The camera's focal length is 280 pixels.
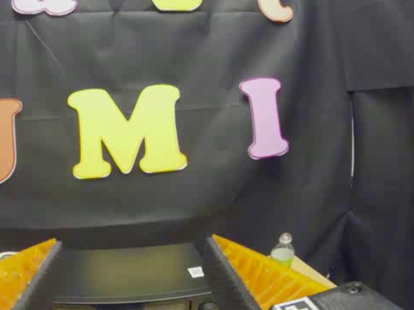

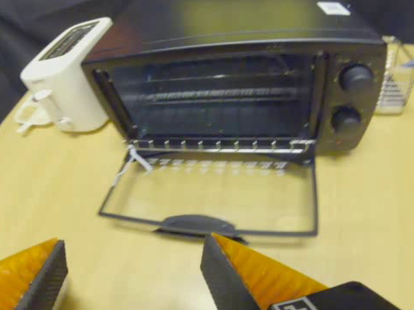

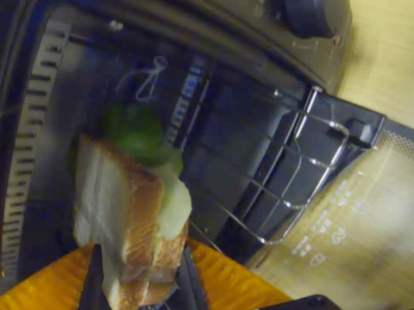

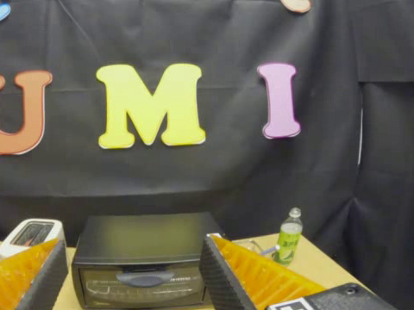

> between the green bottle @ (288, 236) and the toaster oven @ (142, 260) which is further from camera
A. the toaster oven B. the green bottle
B
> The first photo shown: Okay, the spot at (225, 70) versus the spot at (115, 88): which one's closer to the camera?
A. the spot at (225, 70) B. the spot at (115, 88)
B
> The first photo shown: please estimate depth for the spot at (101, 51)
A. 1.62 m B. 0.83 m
B
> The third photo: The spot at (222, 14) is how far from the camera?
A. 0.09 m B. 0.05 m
A
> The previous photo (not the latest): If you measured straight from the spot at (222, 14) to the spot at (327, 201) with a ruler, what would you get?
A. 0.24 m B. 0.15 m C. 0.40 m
B
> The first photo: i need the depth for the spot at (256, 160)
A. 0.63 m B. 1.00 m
B
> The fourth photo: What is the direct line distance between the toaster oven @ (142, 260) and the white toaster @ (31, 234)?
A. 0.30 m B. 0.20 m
A
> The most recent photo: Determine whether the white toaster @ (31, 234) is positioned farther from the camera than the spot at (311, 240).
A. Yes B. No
B
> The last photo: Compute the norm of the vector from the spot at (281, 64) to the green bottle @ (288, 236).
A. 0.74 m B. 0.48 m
A
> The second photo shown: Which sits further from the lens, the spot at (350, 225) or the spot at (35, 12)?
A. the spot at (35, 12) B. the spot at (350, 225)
A
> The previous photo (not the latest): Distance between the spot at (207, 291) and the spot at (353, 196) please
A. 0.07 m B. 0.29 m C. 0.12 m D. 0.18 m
C
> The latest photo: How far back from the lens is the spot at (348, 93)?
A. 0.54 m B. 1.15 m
B
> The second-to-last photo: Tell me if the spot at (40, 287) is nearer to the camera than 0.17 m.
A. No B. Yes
B
